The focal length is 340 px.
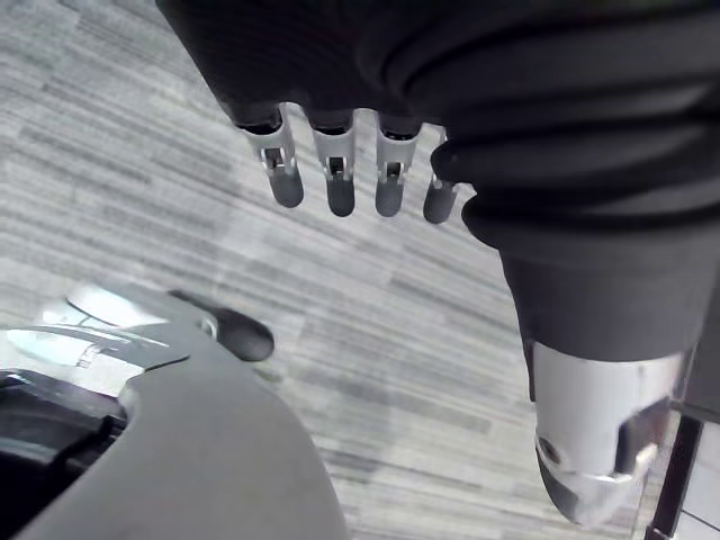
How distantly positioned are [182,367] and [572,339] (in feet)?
0.728

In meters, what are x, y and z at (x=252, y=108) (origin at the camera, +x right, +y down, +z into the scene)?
(-0.033, -0.049, 0.096)

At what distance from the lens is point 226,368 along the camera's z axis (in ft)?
0.766

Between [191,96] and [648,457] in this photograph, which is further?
[191,96]

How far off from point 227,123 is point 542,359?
611 mm

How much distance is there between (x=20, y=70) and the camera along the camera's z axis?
476 mm

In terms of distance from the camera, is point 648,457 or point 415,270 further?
point 415,270

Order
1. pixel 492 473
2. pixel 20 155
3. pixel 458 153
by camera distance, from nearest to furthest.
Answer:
pixel 458 153 → pixel 20 155 → pixel 492 473

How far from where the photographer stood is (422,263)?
26.51 inches

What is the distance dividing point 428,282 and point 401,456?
1.134 feet

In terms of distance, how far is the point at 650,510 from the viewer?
2.917 ft

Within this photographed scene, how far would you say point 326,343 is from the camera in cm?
62.2

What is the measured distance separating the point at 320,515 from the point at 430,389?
0.566 metres

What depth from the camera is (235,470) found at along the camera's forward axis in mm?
138

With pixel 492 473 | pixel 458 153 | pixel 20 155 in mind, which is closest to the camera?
pixel 458 153

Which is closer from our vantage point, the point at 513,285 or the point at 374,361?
the point at 513,285

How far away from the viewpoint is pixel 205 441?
14.4 centimetres

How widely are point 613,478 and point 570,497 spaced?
0.017 m

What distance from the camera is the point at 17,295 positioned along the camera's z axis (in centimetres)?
47.9

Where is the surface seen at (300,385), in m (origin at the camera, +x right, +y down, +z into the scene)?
(-0.123, 0.188, 0.611)

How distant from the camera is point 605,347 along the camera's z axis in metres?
0.071

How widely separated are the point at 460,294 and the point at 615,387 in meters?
0.639

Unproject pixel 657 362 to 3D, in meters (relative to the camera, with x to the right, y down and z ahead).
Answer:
(0.059, 0.017, 0.070)
